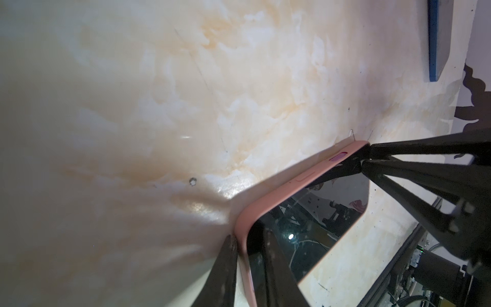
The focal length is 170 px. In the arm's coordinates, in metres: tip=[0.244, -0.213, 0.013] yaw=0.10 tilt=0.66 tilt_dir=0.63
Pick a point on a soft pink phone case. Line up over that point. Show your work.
Soft pink phone case: at (265, 204)
Spot straight below the gripper: (247, 245)
Gap right in the picture ≈ 0.013 m
Gap up in the picture ≈ 0.019 m
Picture right, in the arm's axes = (cos(yaw), sin(yaw)) = (cos(0.10), sin(0.10)) = (0.995, 0.100)
Picture up, in the arm's axes = (-sin(yaw), cos(yaw)) = (-0.100, 0.995)
Move = gap right × picture right + gap up × picture up = 0.013 × (0.995, 0.100) + 0.019 × (-0.100, 0.995) = (0.011, 0.020) m
Target = tip + move = (0.244, -0.213) + (0.011, 0.020) = (0.255, -0.193) m
Distance to move = √(0.011² + 0.020²) = 0.023 m
Lined up before moving (within 0.02 m)? 0.023 ≥ 0.02, so no
